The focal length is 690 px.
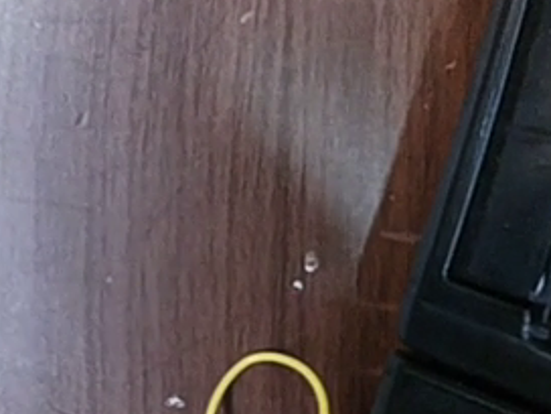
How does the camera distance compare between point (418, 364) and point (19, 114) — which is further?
point (19, 114)

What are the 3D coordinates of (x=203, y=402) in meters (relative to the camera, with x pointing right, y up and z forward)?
(-0.017, -0.044, 0.152)

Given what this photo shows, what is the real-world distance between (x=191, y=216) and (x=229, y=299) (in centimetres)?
2.0

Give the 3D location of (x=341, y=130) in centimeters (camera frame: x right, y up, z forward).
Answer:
(1.4, 1.7, 15.0)

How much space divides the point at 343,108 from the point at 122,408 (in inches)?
3.28

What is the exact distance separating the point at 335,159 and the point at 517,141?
4.6 cm

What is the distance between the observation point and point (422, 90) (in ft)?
0.50

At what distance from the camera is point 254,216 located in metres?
0.15

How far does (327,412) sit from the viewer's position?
0.15m

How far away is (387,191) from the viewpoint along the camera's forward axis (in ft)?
0.50

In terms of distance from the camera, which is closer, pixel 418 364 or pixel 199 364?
pixel 418 364

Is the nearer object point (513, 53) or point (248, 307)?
point (513, 53)

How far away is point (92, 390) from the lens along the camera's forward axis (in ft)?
0.49

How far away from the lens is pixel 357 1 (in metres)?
0.15

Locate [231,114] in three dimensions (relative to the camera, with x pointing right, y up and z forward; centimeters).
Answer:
(-1.0, 2.0, 14.8)

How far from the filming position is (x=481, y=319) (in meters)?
0.11

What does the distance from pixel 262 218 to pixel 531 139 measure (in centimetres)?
6.1

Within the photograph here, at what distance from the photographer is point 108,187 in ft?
0.48

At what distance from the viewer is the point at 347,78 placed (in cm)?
15.0

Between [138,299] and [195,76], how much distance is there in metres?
0.05

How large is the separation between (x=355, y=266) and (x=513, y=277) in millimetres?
47
